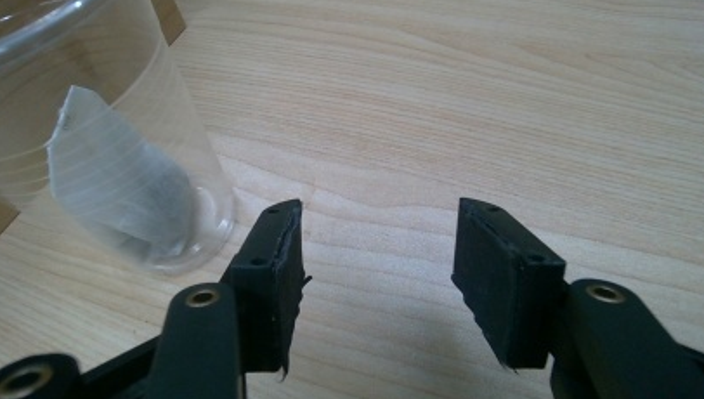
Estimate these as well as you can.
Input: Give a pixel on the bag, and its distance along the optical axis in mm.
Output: (120, 196), 109mm
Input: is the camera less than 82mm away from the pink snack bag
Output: The camera can't see the pink snack bag from here.
